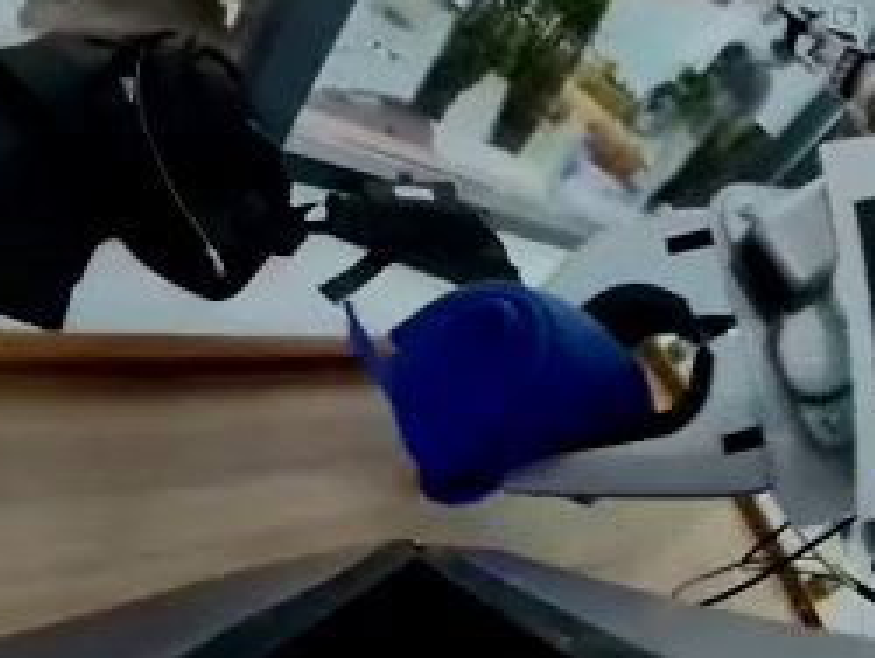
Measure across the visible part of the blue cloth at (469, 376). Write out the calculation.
Actual size: about 6.7 cm
Edges: (392, 412), (592, 320)
Apparent size = sqrt((592 - 392)^2 + (412 - 320)^2) = 220 px
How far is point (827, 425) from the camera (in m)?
0.121
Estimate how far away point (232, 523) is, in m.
0.181
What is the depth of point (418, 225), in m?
0.837
